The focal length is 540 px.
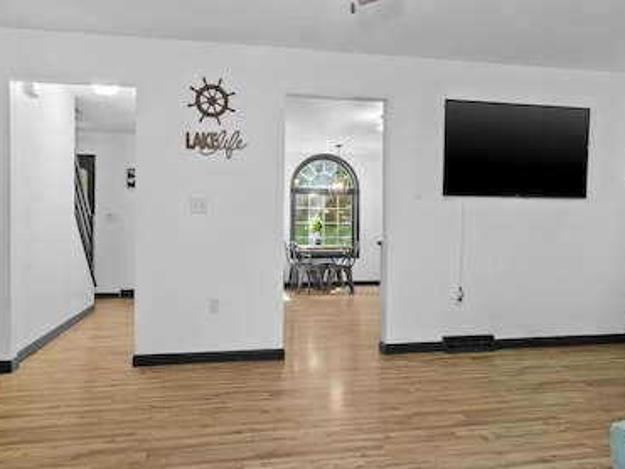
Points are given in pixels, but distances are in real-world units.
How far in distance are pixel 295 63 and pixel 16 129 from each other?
7.43ft

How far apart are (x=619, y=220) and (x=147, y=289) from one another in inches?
172

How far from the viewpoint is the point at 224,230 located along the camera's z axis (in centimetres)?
442

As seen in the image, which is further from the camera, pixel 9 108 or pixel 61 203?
pixel 61 203

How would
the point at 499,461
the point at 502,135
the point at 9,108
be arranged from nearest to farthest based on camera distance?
1. the point at 499,461
2. the point at 9,108
3. the point at 502,135

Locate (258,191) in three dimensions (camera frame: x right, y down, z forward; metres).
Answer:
(-0.44, -0.35, 4.48)

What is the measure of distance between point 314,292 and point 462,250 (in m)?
4.57

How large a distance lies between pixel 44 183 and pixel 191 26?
6.84 ft

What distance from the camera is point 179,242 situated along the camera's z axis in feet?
14.3

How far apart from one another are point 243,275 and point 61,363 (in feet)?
5.26

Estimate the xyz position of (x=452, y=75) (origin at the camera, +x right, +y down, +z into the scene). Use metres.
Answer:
(1.25, -1.42, 4.83)

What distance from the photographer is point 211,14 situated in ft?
12.6

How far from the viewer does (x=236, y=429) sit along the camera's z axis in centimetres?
286

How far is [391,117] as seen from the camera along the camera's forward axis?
4727 mm

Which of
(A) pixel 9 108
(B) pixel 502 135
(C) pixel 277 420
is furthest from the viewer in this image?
(B) pixel 502 135

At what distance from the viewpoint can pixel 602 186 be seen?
5.08m

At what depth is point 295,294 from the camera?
8.97 meters

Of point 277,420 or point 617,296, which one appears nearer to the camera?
point 277,420

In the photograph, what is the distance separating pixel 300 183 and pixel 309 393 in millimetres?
7484

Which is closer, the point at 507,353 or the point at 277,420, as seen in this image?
the point at 277,420

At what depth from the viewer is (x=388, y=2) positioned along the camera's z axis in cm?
358

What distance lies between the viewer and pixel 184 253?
14.3ft

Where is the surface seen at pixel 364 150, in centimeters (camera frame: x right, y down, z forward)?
(103, -162, 1053)
